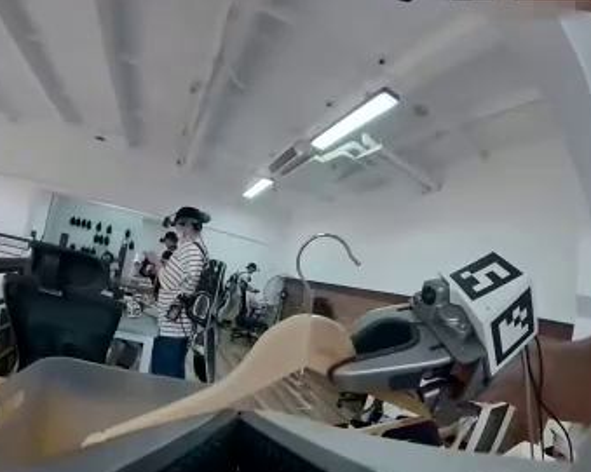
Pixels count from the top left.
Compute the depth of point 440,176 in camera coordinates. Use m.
3.32 m
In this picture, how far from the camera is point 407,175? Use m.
3.14 m
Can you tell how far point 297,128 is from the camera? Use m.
3.77 m
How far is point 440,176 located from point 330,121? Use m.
1.51 m
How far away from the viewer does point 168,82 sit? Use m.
3.23 m
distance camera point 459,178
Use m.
3.08 m
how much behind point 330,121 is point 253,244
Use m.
2.39 m
